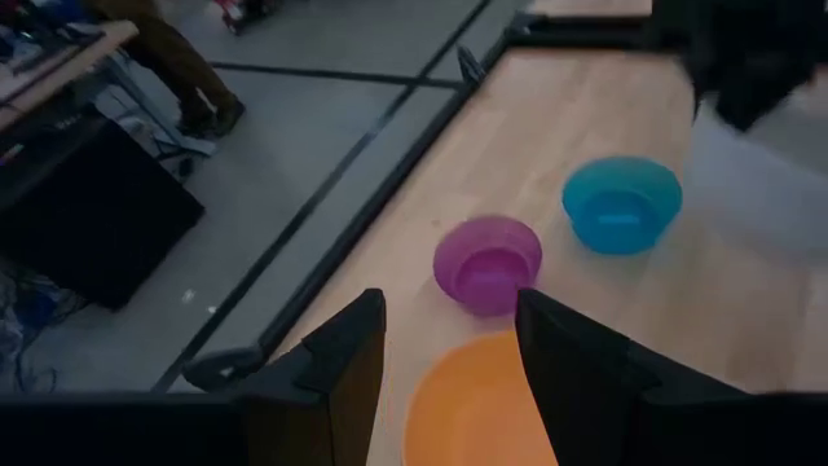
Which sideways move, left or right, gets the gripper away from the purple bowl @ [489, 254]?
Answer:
left
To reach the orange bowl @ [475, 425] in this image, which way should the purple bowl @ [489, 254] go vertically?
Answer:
down
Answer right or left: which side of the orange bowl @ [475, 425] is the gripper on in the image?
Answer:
left
